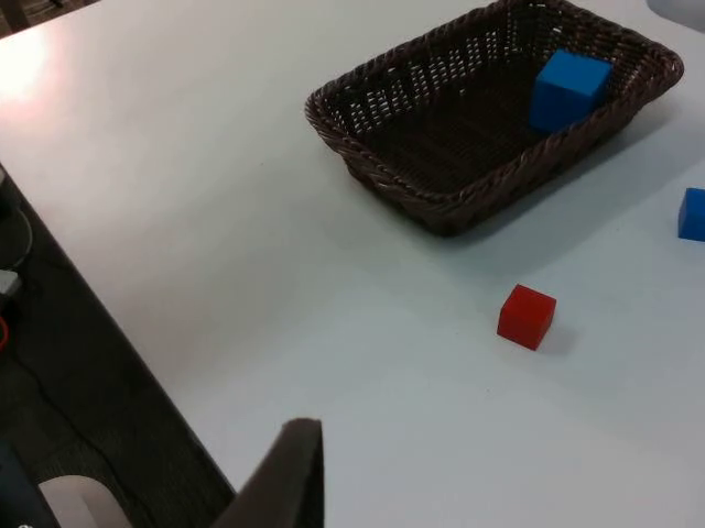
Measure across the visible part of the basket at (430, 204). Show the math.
True size: about 27.8 cm
Edges: (358, 180), (616, 23)
Apparent size = sqrt((616 - 358)^2 + (180 - 23)^2) = 302 px
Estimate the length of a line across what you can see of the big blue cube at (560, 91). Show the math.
True size: about 5.4 cm
Edges: (534, 83), (594, 103)
Apparent size = sqrt((594 - 534)^2 + (103 - 83)^2) = 63 px
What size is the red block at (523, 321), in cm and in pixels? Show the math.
True size: about 4.0 cm
Edges: (514, 342), (537, 291)
Apparent size = sqrt((537 - 514)^2 + (342 - 291)^2) = 56 px
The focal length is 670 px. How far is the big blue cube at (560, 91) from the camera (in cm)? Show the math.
Distance = focal length * true size / apparent size = 670 * 5.4 / 63 = 57.4 cm
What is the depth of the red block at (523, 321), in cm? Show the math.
Distance = focal length * true size / apparent size = 670 * 4.0 / 56 = 47.9 cm
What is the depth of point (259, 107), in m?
0.686
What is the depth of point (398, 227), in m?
0.556
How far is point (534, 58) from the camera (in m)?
0.683
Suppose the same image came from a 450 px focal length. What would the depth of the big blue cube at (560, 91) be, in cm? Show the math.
Distance = focal length * true size / apparent size = 450 * 5.4 / 63 = 38.6 cm
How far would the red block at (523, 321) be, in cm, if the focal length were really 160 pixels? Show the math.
Distance = focal length * true size / apparent size = 160 * 4.0 / 56 = 11.4 cm
